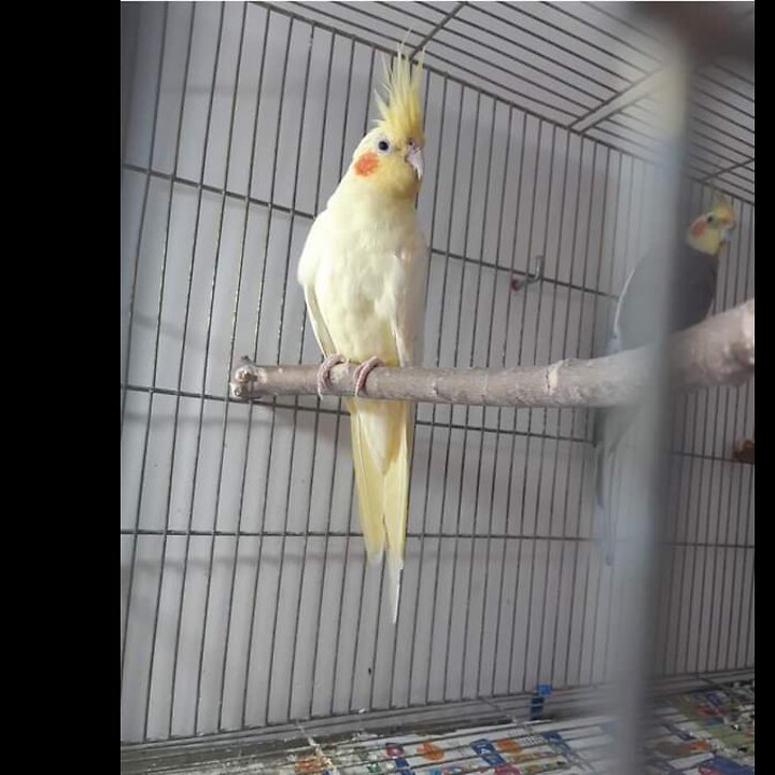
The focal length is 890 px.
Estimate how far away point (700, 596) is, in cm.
35.7
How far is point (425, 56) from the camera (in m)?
0.46
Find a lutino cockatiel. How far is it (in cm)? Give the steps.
Pixel: (377, 304)
Edges: (393, 618), (402, 47)
Apparent size = √((402 - 393)² + (618 - 47)²) = 571 px
Real size ≈ 32.0 cm
Distance from the camera = focal length × real size / apparent size = 890 × 32.0 / 571 = 49.9 cm
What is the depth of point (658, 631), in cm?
33.9
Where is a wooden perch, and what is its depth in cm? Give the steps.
Pixel: (534, 382)
Edges: (231, 395), (752, 353)
Apparent size = √((752 - 231)² + (395 - 353)²) = 523 px
Real size ≈ 23.4 cm
Distance from the camera = focal length × real size / apparent size = 890 × 23.4 / 523 = 39.8 cm
